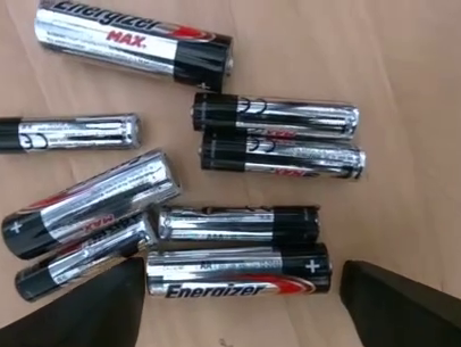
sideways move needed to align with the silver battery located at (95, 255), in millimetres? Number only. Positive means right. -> -44
